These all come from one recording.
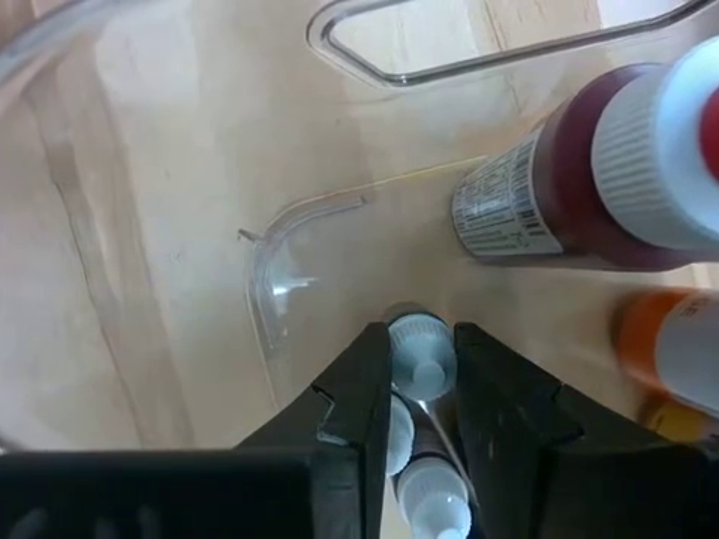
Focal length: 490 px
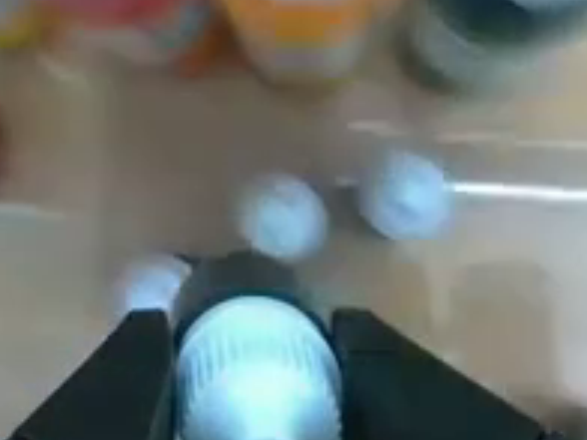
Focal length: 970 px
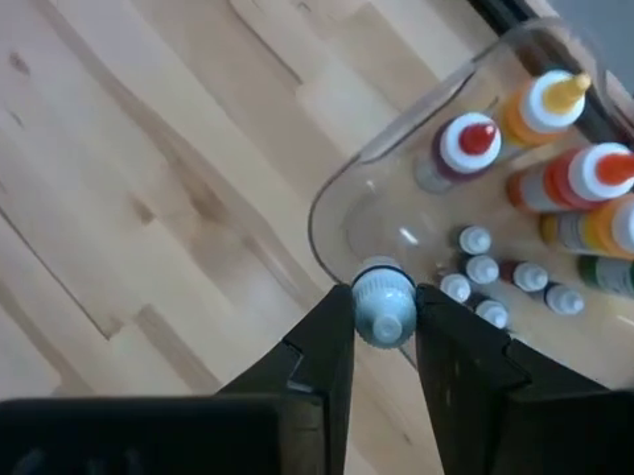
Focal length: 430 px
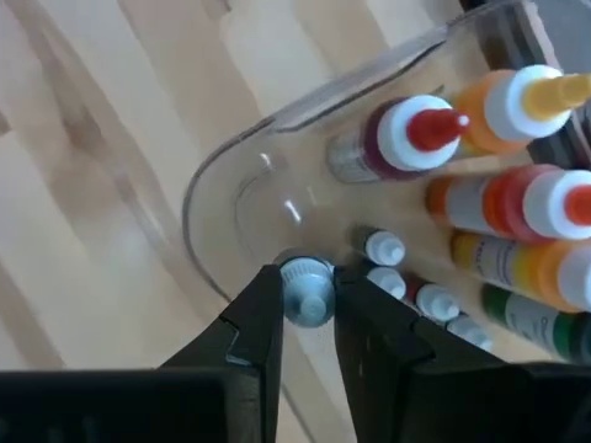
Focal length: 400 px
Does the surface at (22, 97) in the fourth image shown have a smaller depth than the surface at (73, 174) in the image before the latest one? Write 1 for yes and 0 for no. 1
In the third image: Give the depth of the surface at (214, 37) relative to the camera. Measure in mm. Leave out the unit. 316
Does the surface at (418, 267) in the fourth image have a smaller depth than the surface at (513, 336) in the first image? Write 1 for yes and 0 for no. 0
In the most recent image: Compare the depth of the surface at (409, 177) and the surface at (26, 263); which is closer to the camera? surface at (409, 177)
